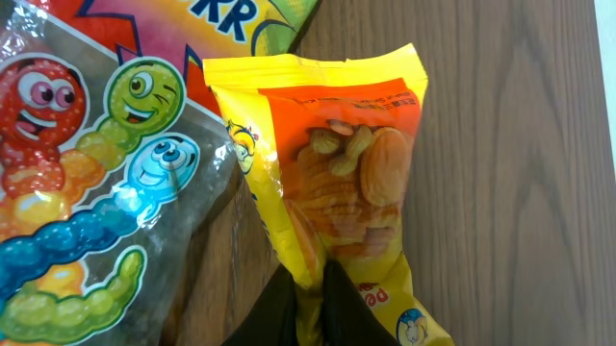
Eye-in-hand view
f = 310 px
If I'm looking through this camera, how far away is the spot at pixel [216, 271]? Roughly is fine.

94 millimeters

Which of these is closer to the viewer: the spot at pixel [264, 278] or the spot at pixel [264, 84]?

The spot at pixel [264, 84]

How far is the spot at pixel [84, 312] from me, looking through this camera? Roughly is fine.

66 millimeters

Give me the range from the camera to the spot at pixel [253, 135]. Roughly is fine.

76 millimeters

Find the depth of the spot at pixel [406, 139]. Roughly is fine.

84 millimeters

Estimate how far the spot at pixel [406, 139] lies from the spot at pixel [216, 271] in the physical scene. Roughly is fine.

67 millimeters

